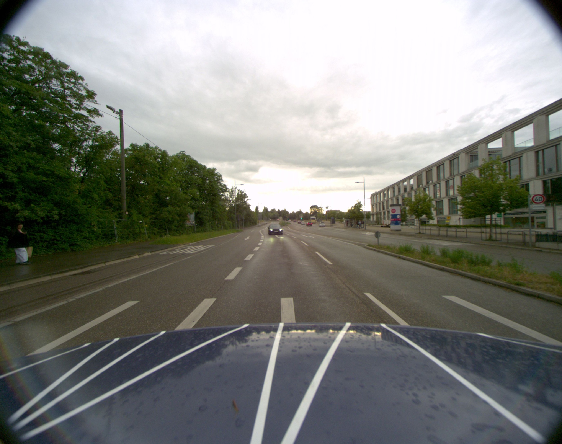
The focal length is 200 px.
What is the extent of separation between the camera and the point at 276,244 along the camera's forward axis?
15.2m

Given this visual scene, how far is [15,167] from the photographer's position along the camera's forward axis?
9.67 meters

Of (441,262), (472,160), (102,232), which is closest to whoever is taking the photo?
(441,262)

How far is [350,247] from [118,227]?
18.2m

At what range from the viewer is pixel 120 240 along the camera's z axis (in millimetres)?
15957

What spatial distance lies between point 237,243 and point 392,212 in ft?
81.3

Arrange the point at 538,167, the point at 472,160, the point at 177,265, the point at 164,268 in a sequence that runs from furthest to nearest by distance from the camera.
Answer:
1. the point at 472,160
2. the point at 538,167
3. the point at 177,265
4. the point at 164,268

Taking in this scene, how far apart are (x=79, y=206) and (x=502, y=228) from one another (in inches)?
1503

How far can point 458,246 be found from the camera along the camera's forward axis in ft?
45.2

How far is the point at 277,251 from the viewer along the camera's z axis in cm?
1127

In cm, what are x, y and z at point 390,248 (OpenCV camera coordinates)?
(586, 134, 1069)

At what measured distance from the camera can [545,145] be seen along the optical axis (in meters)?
24.3

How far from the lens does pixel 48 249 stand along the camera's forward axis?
36.7 ft

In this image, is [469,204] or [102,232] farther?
[469,204]

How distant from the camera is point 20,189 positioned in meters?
9.30

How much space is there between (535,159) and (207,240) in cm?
4221

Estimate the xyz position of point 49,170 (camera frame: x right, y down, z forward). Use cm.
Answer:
(-1221, -283, 1035)

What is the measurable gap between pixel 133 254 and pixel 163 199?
13989 mm

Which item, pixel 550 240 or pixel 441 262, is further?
pixel 550 240

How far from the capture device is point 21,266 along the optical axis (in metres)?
7.91

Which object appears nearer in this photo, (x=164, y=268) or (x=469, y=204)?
(x=164, y=268)

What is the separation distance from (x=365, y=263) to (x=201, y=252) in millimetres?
9548

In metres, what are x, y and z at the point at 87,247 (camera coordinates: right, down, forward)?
(-12.61, 1.51, 12.76)
